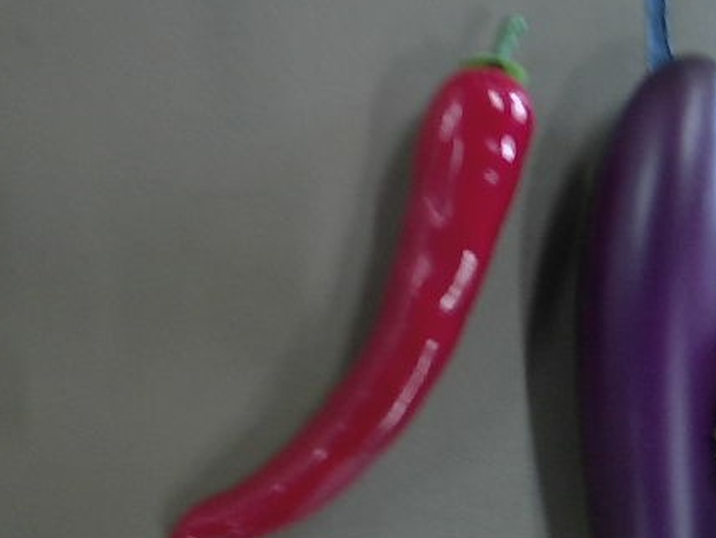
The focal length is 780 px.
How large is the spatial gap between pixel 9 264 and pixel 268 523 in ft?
0.350

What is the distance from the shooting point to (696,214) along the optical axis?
0.225 metres

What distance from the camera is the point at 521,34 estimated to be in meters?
0.250

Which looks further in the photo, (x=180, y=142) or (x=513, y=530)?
(x=513, y=530)

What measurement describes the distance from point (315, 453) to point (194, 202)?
0.271 ft

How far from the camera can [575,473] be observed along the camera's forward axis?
259mm

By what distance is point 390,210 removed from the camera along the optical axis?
24.5 cm

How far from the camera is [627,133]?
23.1 centimetres

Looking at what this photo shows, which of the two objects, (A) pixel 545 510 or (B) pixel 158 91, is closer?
(B) pixel 158 91

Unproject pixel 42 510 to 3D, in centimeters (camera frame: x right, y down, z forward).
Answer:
(-9.3, 7.1, 23.4)

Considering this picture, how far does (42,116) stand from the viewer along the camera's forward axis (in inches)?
9.04

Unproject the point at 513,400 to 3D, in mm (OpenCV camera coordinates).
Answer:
(50, 43, 255)

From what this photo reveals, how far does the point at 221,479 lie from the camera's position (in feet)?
0.791

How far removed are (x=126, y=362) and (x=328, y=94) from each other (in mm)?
102

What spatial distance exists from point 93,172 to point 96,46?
0.038 m

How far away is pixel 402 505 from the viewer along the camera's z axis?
250 millimetres

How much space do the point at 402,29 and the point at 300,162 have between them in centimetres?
5.3

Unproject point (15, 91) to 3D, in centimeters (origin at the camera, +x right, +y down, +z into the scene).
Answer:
(-10.0, -5.2, 22.8)

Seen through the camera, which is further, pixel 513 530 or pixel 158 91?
pixel 513 530

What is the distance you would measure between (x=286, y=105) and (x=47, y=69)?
0.071 metres

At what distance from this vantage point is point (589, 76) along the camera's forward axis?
0.835 ft
